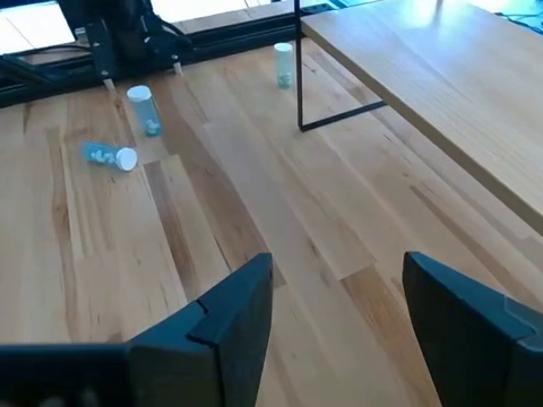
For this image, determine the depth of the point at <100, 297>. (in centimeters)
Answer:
~34.7 cm.
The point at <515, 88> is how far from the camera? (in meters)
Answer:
~0.278 m.
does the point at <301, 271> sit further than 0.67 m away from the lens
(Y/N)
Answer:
N.
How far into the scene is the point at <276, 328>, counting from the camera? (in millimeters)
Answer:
~313 mm.
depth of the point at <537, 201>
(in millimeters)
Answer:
~199 mm.
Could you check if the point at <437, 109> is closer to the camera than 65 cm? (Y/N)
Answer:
Y.
